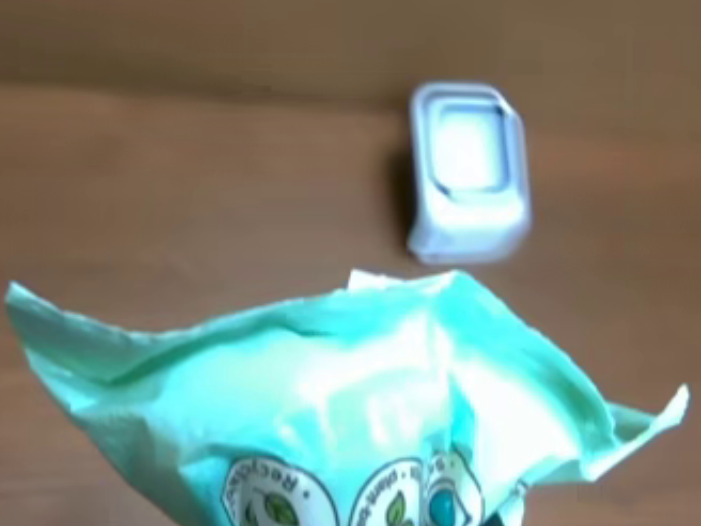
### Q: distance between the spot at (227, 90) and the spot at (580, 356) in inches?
roughly 15.5 inches

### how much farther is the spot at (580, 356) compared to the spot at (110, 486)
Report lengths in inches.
roughly 5.5 inches

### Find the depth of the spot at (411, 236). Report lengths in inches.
roughly 23.0 inches

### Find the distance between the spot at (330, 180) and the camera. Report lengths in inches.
roughly 24.5 inches

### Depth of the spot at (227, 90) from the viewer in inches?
roughly 25.2 inches

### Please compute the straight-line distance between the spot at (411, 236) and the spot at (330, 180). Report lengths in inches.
roughly 3.7 inches

